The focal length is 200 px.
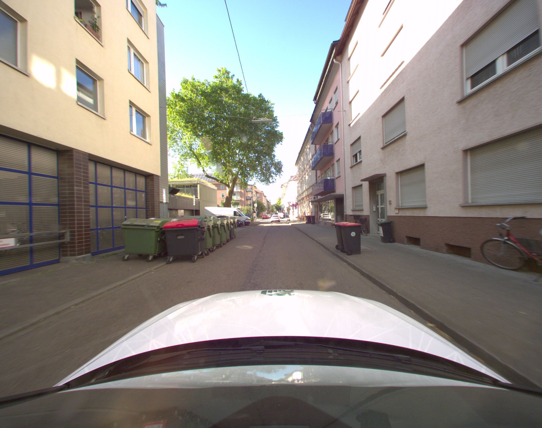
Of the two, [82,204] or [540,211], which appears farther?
[82,204]

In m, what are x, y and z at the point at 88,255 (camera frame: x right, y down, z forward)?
(-6.45, 1.45, 7.00)

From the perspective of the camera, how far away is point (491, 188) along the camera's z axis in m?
4.83

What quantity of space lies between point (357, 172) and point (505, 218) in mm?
8272

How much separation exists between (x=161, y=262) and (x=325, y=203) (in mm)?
19209

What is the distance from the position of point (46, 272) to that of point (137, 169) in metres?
5.44

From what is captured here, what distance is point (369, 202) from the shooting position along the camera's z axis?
34.5 feet

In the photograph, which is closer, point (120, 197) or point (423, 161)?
point (423, 161)

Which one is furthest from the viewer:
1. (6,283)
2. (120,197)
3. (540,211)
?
(120,197)

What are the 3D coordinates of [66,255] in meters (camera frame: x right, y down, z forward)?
(-6.86, 1.38, 6.68)

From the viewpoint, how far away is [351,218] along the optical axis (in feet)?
43.9

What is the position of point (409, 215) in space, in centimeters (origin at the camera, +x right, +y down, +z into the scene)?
(502, 9, 756)

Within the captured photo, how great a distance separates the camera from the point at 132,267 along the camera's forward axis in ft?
20.6

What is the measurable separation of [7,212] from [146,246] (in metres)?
3.29

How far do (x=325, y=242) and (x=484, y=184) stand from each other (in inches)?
234

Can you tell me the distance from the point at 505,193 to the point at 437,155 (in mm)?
2067

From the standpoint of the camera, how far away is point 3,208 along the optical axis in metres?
5.25

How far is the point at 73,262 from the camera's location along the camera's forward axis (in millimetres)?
6622

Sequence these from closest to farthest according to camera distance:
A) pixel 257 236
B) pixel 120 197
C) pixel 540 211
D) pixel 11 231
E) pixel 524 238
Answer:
pixel 540 211 < pixel 524 238 < pixel 11 231 < pixel 120 197 < pixel 257 236

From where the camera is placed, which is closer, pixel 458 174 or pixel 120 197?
pixel 458 174

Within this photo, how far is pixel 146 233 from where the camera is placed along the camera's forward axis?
273 inches

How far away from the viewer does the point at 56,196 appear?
21.6 ft

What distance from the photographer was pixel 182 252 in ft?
22.6
